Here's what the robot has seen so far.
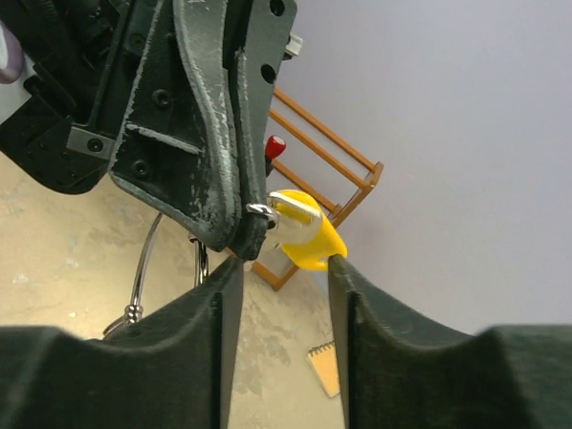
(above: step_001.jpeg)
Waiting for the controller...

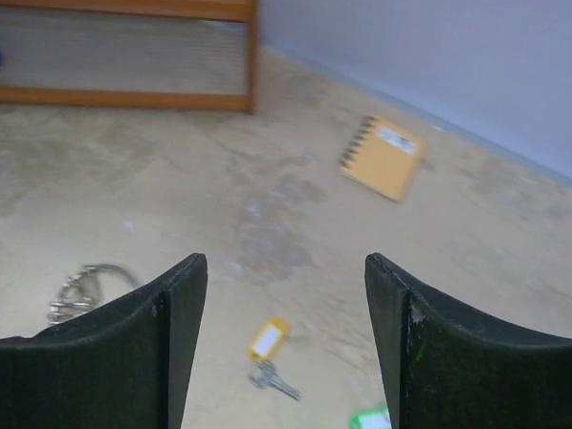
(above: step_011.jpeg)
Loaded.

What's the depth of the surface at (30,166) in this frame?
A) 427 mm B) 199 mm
A

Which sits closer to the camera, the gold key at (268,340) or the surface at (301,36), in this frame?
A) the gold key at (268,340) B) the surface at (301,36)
A

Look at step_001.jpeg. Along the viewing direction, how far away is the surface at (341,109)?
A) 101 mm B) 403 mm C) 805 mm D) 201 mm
C

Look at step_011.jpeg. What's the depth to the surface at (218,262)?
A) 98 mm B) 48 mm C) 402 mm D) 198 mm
C

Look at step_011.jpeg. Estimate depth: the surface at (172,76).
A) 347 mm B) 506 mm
B

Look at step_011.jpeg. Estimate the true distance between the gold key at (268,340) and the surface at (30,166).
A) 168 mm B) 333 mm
B

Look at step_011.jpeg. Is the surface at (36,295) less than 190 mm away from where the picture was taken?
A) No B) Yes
A

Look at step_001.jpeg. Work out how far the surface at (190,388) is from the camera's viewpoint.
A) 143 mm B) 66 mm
B

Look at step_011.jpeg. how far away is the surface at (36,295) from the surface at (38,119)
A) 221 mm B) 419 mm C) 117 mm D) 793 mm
A

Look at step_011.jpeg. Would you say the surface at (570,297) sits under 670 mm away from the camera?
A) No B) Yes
B

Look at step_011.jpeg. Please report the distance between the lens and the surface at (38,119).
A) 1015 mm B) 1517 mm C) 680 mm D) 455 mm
D

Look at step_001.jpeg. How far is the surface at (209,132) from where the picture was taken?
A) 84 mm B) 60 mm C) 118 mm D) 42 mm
C

